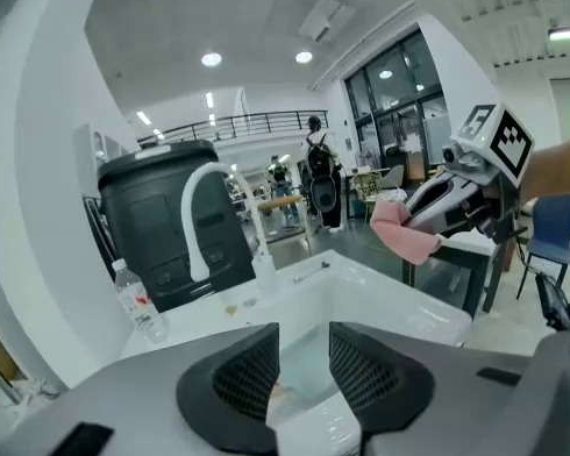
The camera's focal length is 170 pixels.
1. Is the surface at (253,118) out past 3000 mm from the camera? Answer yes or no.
yes
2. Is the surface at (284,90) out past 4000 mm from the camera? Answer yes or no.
yes
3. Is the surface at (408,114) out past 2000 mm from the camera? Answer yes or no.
yes
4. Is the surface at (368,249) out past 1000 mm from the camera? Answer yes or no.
yes
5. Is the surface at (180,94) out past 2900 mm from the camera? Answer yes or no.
yes
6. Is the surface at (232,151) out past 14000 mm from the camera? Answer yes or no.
no
